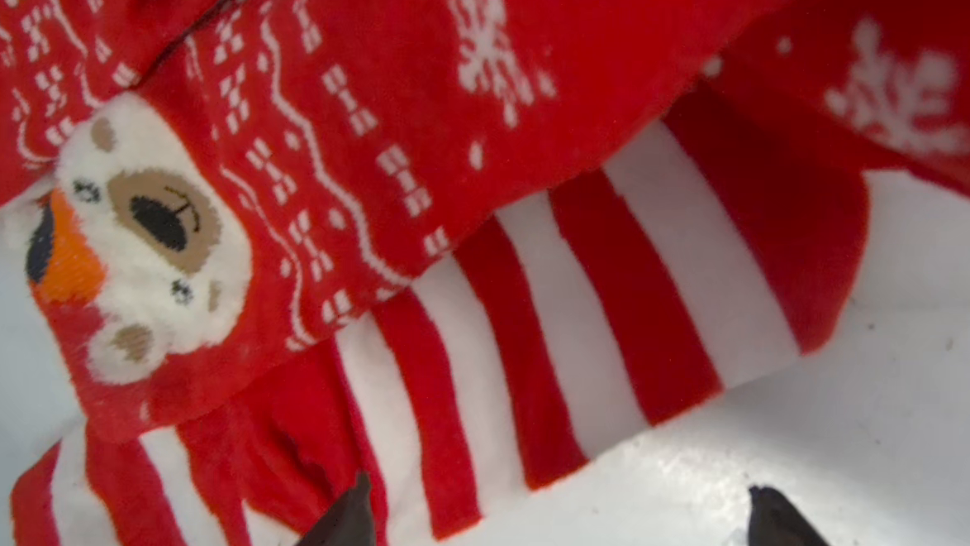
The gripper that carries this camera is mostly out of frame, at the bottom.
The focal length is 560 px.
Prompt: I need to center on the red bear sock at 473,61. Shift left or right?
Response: Left.

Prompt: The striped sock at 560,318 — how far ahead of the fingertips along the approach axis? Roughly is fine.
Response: About 3 centimeters.

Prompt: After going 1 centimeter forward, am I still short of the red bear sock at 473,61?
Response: Yes.

